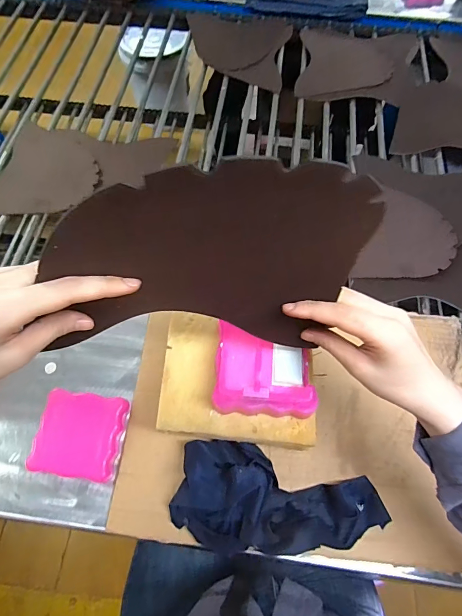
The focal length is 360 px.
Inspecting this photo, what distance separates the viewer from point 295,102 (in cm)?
80.4

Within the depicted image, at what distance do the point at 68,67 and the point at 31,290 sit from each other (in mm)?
879

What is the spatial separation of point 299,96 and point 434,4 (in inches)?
19.63

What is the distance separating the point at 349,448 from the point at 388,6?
1.044 metres

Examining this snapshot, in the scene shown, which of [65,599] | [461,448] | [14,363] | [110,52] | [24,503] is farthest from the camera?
[65,599]

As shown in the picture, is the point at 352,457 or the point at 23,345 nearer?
the point at 23,345

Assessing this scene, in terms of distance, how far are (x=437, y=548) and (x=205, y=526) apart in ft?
0.893

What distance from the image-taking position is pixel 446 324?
53.9 centimetres

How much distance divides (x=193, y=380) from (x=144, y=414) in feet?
0.425

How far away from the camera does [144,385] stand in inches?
20.13

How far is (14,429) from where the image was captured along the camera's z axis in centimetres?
49.5

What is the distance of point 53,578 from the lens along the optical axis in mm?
1004

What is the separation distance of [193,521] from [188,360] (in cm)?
19.4

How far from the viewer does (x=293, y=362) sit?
1.266 ft

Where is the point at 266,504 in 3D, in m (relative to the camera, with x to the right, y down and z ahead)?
(0.041, 0.225, 0.417)

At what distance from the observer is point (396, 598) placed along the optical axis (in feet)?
3.156

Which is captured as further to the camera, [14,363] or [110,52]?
[110,52]

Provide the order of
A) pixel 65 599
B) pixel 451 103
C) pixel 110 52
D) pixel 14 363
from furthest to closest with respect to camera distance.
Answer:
pixel 65 599 → pixel 110 52 → pixel 451 103 → pixel 14 363

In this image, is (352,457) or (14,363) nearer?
(14,363)

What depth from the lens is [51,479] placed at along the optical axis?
46.7 centimetres

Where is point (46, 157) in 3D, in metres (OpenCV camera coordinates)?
(-0.362, -0.294, 0.714)

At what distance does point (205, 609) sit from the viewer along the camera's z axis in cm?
42.5

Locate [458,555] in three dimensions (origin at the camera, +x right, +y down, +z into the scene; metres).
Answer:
(0.261, 0.283, 0.418)
